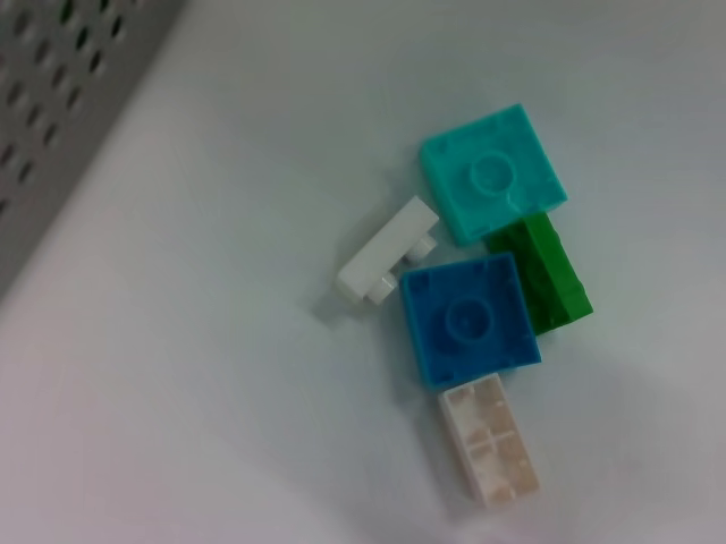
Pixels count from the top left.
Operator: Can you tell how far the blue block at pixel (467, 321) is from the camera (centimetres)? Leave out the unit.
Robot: 19.0
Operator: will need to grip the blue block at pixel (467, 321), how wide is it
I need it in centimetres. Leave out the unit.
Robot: 3.2
